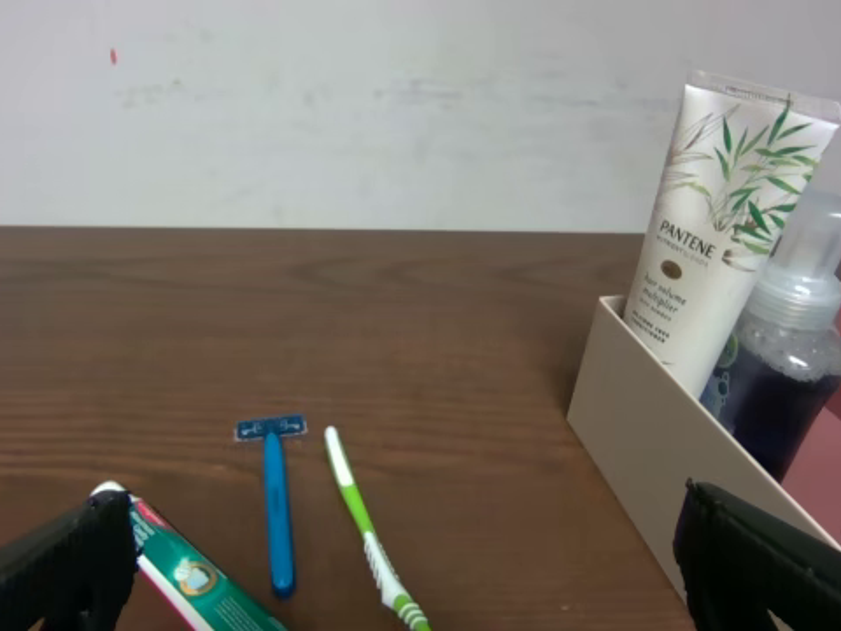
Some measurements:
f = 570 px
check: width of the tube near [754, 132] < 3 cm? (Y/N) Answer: N
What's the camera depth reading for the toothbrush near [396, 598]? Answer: Seen from the camera, the toothbrush near [396, 598] lies at a depth of 24.8 cm.
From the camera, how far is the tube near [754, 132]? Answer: The camera is separated from the tube near [754, 132] by 23.4 cm.
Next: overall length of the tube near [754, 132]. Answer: The overall length of the tube near [754, 132] works out to 12.4 cm.
